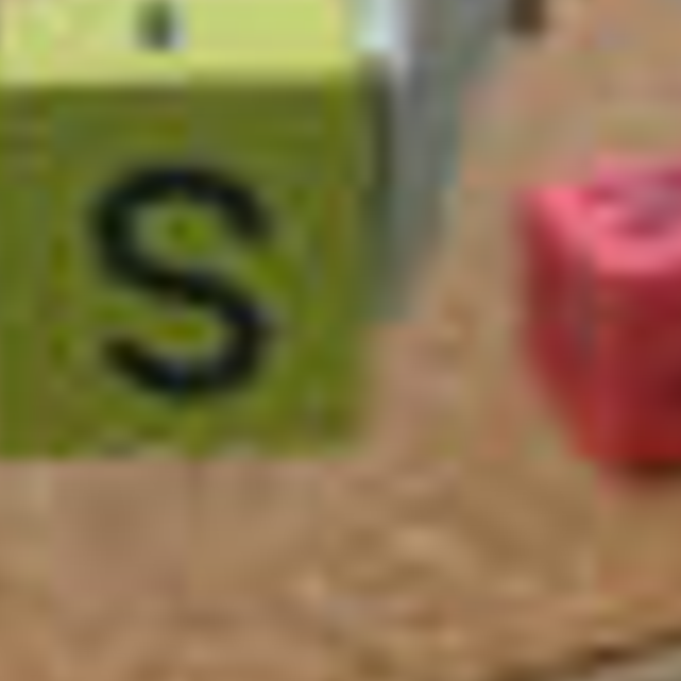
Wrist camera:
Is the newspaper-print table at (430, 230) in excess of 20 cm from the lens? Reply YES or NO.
No newspaper-print table in view.
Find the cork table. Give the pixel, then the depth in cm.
(314, 655), 23.9 cm
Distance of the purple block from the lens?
No purple block in this image.
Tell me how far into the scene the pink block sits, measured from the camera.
25.4 cm.
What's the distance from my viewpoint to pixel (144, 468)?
27.9 cm.
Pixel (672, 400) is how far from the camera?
26.1 cm.
